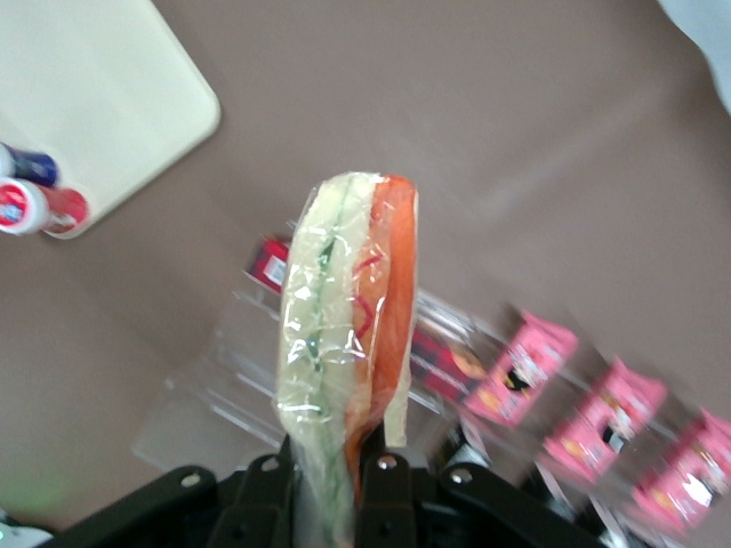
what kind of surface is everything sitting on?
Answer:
Everything is on a plain, smooth brownish-grey surface.
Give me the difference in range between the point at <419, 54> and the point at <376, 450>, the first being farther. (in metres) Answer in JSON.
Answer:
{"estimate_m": 0.367}
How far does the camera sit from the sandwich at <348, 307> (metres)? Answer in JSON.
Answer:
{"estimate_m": 0.134}
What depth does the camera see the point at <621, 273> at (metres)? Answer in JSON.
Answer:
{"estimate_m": 0.490}
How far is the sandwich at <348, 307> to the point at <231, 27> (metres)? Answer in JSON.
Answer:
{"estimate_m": 0.489}
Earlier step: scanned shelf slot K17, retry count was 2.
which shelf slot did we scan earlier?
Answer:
slot K17
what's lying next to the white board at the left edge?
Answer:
Two small bottles or tubes, one red and one blue, both with white caps, are at the edge of the white board.
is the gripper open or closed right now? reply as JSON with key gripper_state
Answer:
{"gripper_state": "closed"}
